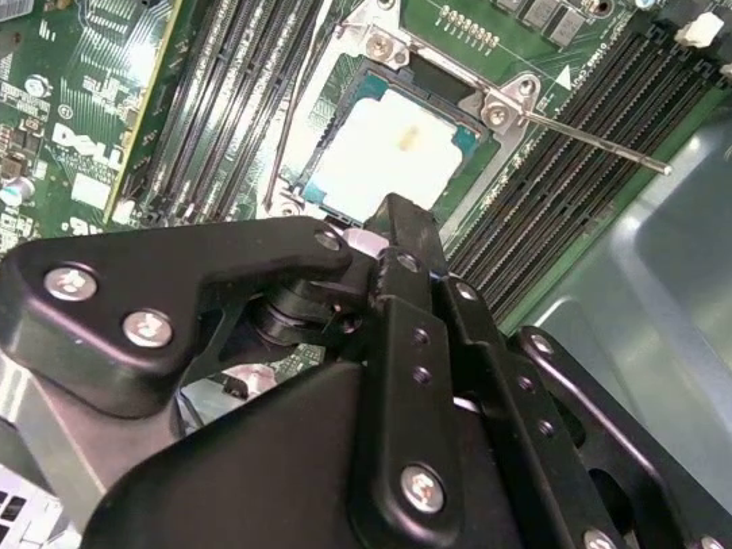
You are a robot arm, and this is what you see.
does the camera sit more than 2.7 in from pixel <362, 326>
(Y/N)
Y.
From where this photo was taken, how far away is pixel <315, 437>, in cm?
7.1 cm.
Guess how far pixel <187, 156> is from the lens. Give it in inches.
7.8 in.
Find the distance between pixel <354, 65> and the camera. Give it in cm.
17.9 cm.
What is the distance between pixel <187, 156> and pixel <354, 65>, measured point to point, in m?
0.071 m.
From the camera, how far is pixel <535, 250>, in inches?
8.5 in.
